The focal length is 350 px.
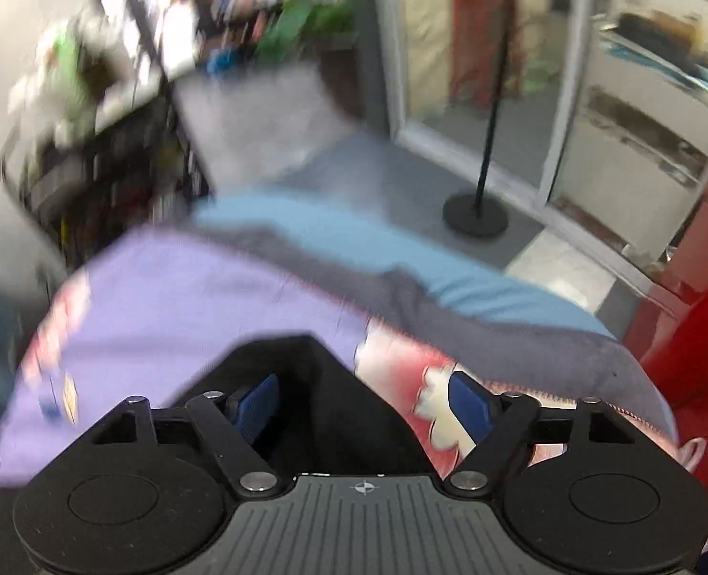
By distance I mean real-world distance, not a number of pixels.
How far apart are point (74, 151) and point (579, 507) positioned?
26.94 inches

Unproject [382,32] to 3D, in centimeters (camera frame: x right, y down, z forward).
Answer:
(11.9, -113.2, 128.9)

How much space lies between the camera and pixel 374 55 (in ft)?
4.611

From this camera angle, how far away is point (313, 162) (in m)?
1.794

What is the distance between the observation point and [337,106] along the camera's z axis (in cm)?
201.3

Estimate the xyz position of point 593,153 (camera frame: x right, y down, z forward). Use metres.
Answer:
(0.876, -0.499, 1.030)

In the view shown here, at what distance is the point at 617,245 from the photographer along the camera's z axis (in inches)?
44.38

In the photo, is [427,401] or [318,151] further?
[318,151]

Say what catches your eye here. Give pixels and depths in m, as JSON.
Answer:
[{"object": "lilac patterned cover", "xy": [160, 296], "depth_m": 0.294}]

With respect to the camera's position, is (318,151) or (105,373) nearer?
(105,373)

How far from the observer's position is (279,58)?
1.836m

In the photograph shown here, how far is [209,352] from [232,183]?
176.8 cm

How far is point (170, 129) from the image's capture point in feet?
1.759

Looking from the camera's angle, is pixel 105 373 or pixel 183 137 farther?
pixel 183 137

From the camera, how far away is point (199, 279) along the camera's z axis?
0.304m

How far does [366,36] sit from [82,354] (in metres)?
1.634

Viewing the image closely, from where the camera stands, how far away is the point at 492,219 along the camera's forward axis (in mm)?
1348

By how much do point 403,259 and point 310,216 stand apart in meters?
0.126
